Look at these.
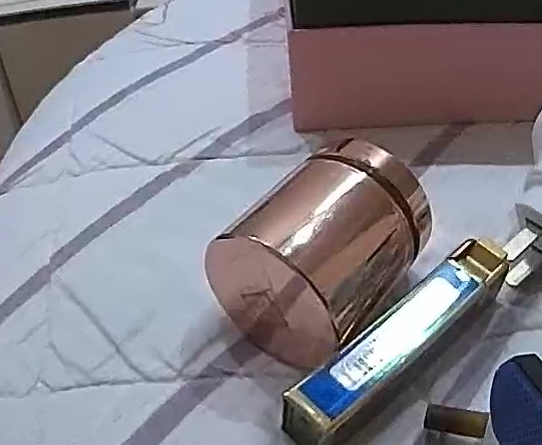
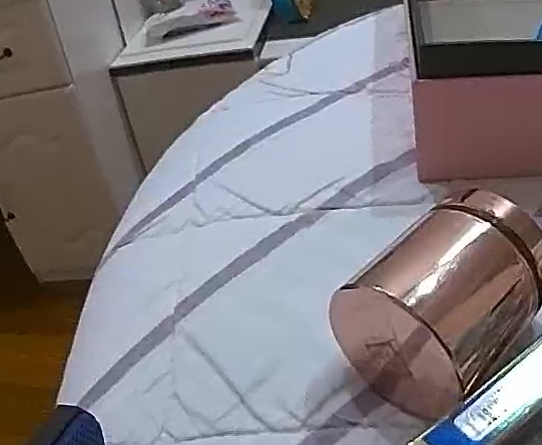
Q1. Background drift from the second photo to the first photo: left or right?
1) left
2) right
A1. 1) left

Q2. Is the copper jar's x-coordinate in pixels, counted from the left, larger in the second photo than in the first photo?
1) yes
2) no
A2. 1) yes

